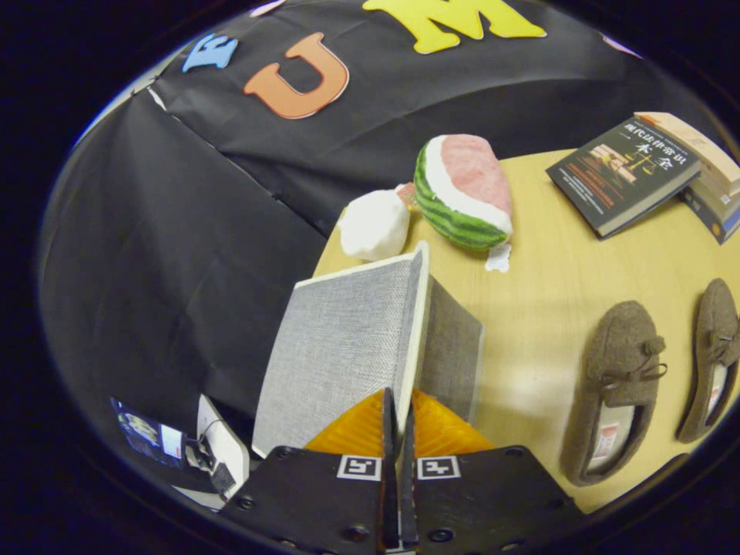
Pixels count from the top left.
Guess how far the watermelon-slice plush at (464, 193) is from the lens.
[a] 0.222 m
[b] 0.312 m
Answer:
b
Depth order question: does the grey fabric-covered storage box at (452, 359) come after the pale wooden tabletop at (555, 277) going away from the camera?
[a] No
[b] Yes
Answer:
a
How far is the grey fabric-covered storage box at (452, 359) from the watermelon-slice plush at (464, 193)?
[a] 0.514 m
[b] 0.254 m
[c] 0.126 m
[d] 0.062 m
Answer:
b
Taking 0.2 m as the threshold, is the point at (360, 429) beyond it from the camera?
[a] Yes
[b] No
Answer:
b
